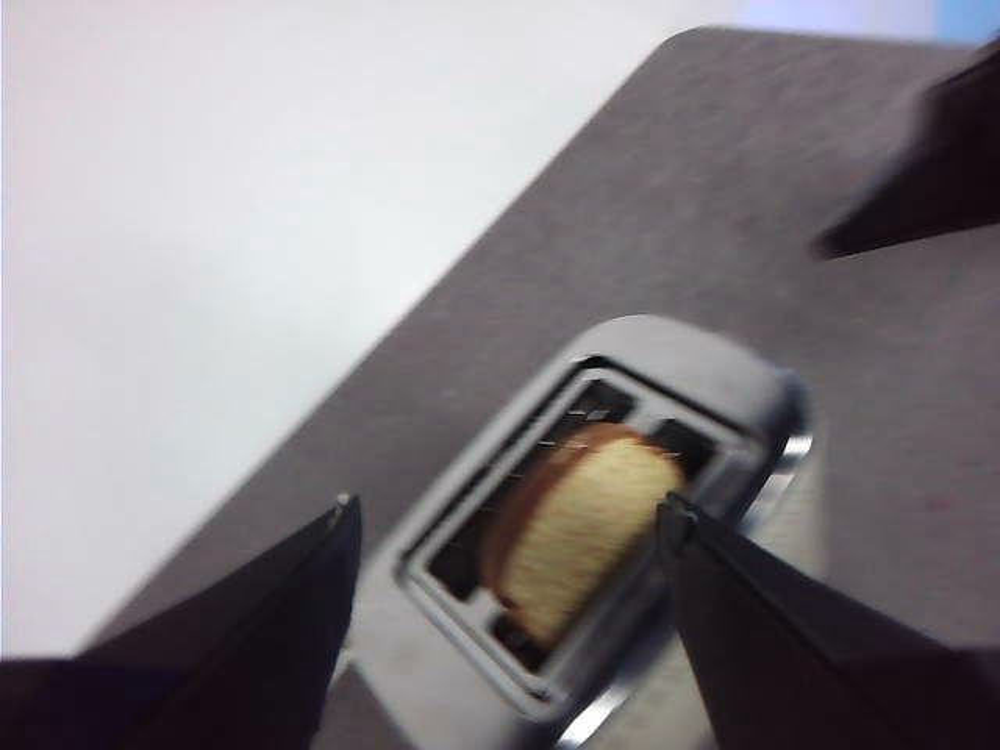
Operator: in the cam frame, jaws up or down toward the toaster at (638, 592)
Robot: down
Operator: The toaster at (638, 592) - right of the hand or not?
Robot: yep
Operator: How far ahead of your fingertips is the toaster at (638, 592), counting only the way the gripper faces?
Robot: 0.154 m
